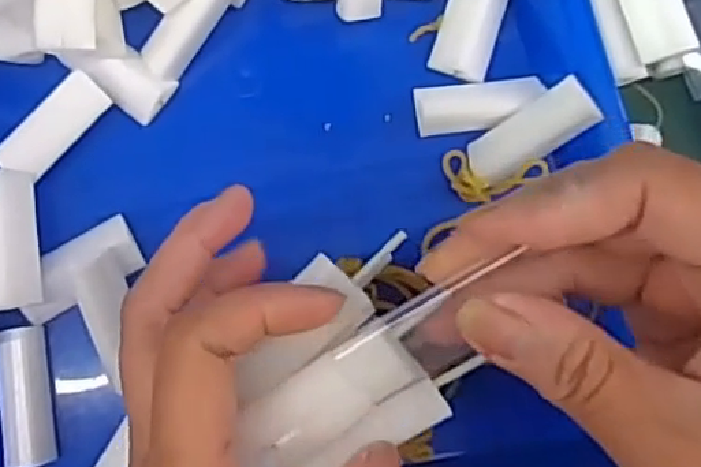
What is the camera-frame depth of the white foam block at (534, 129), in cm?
29.0
